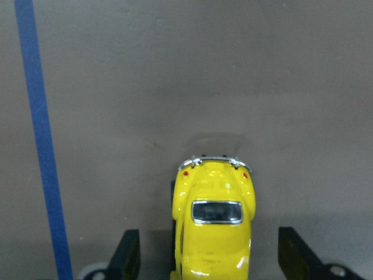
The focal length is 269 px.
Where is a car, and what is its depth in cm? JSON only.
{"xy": [215, 225], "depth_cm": 13.2}
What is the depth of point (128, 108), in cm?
15.9
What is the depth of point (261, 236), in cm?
17.6
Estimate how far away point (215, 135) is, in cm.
16.2
